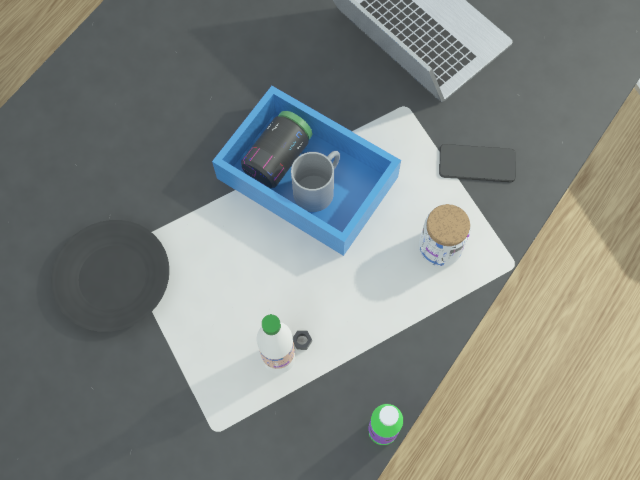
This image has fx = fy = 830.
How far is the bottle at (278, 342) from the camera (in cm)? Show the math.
Real span ≈ 5.8 cm
Edges: (258, 347), (292, 340)
Apparent span = √((292 - 258)² + (347 - 340)²) = 35 px
Distance from the camera = focal length · real span / apparent span = 830 · 5.8 / 35 = 137.5 cm
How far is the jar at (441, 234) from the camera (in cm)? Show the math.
Real span ≈ 8.3 cm
Edges: (423, 226), (465, 244)
Apparent span = √((465 - 423)² + (244 - 226)²) = 46 px
Distance from the camera = focal length · real span / apparent span = 830 · 8.3 / 46 = 149.8 cm
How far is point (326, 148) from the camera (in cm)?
166.8
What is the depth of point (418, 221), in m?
1.61
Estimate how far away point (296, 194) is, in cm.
157.7
